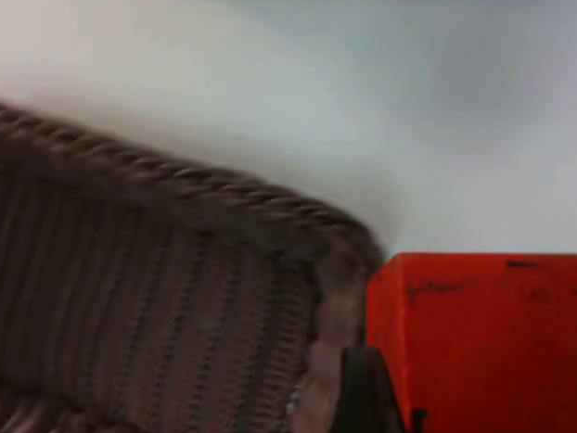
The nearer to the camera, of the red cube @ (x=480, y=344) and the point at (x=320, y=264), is the red cube @ (x=480, y=344).
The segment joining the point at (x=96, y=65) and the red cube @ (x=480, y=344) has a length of 33.6 cm.
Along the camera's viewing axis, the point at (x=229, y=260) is 32.9 cm out.
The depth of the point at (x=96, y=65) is 36.5 cm.
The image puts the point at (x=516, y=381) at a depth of 8.8 cm.
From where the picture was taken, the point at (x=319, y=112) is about 34.2 cm away.
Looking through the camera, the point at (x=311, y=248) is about 30.3 cm away.
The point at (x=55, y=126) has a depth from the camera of 29.7 cm.
